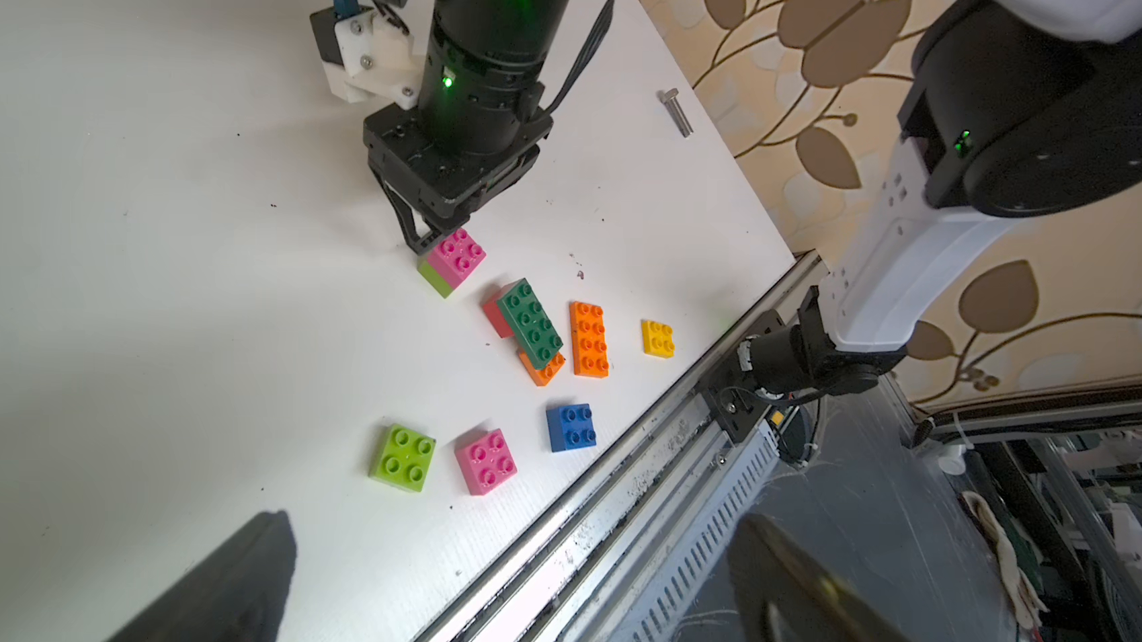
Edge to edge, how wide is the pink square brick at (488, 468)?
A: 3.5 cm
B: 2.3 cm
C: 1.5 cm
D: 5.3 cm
A
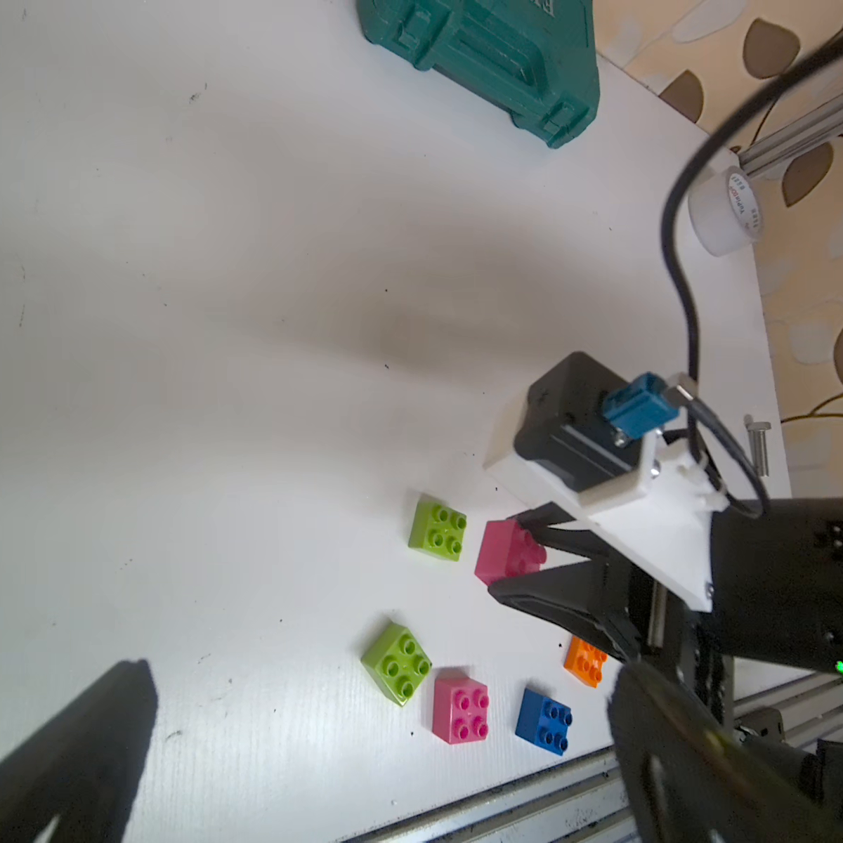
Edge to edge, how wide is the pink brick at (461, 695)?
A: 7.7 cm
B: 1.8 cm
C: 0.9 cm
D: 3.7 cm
D
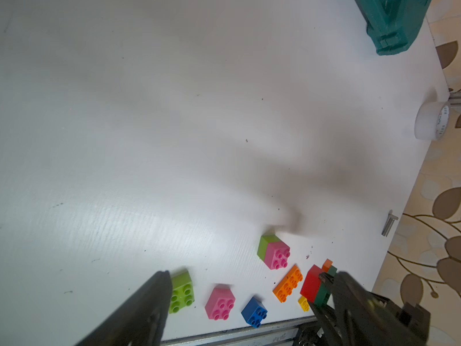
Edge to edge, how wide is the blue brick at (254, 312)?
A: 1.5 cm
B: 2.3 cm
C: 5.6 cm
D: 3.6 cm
D
